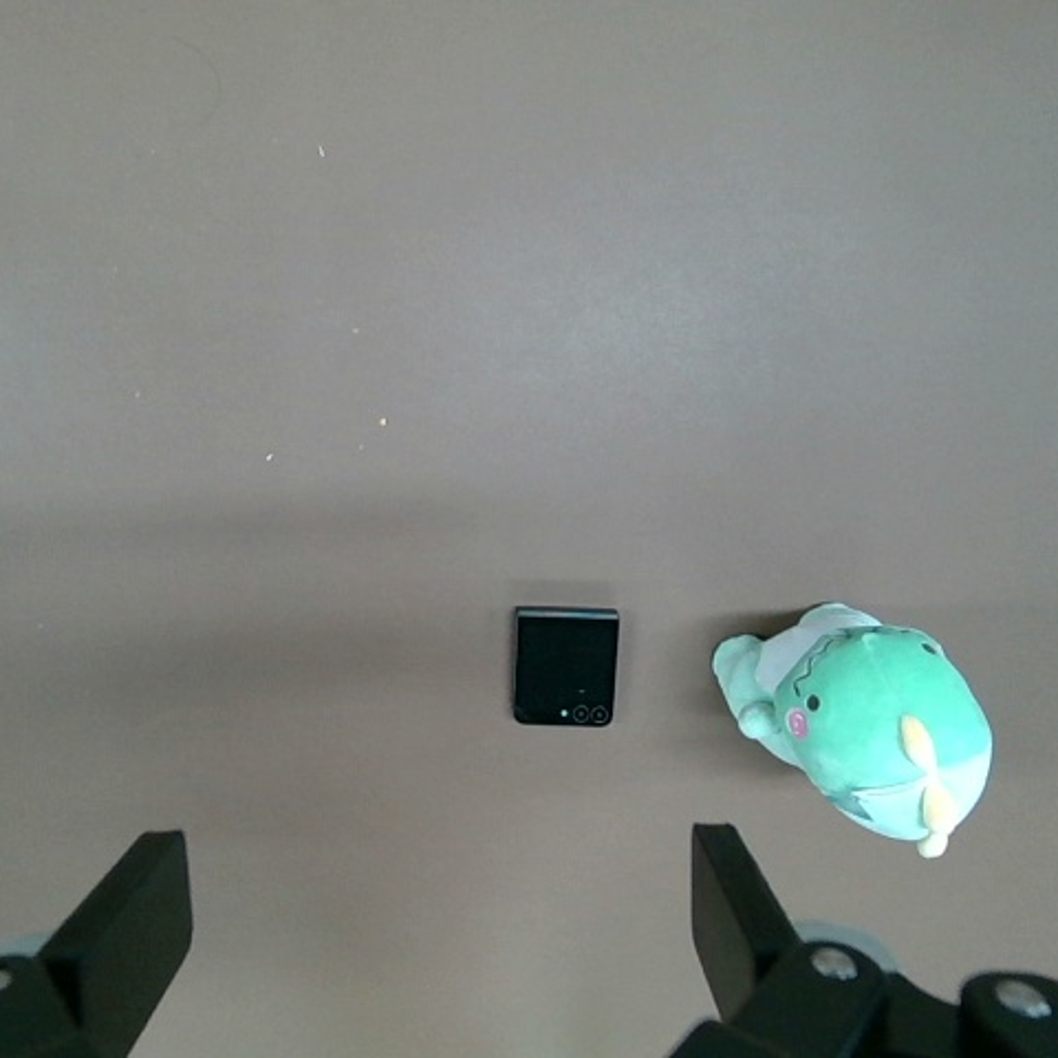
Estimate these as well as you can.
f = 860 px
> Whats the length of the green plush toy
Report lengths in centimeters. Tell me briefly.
About 14.5 centimeters, I think.
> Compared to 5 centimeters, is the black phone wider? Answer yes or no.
yes
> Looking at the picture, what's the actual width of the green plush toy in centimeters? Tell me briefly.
Just about 9.7 centimeters.
